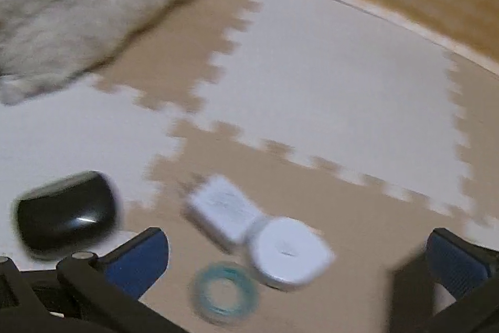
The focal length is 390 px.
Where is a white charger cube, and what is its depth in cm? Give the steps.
Location: (226, 215)
Edge pixels: (205, 231), (242, 193)
Size in pixels = √((242 − 205)² + (231 − 193)²) = 53 px
True size ≈ 3.8 cm
Depth = focal length × true size / size in pixels = 390 × 3.8 / 53 = 28.0 cm
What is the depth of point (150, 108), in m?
0.329
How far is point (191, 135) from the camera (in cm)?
32.6
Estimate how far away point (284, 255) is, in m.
0.267
